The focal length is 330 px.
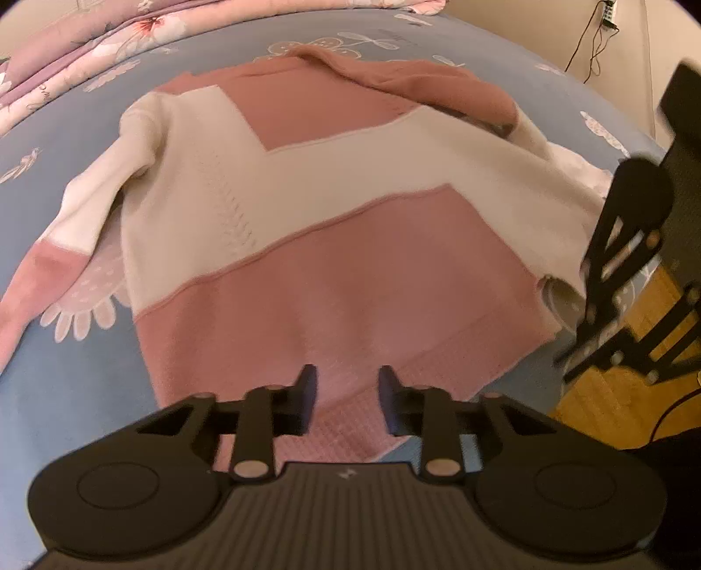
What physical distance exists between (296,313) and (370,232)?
79 millimetres

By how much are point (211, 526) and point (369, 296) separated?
0.169 m

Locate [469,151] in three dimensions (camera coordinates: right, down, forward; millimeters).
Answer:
(121, -144, 287)

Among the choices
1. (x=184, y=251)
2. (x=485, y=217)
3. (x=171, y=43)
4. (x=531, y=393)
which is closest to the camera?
(x=531, y=393)

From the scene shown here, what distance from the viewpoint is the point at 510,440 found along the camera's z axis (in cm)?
6.5

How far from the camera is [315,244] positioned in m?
0.218

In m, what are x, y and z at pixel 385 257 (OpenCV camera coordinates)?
(0.025, -0.025, 0.218)

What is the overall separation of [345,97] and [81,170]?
0.332 m

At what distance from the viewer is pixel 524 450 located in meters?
0.060

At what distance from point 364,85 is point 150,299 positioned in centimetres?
33.0

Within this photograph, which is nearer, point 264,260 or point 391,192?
point 264,260

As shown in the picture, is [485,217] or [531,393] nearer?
[531,393]

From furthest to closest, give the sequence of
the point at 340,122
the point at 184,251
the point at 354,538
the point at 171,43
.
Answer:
the point at 171,43
the point at 340,122
the point at 184,251
the point at 354,538

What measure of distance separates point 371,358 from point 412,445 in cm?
5.5

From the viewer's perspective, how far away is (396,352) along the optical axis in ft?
0.601

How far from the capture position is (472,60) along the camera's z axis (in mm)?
468

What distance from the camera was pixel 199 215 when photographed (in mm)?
223

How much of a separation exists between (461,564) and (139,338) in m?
0.213

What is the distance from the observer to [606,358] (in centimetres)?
11.9

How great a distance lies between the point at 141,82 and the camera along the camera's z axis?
40.3cm

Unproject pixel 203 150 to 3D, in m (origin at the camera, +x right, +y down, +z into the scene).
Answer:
(-0.132, -0.133, 0.257)

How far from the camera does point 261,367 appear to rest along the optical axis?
0.585 ft

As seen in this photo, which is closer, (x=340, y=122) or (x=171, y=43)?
(x=340, y=122)
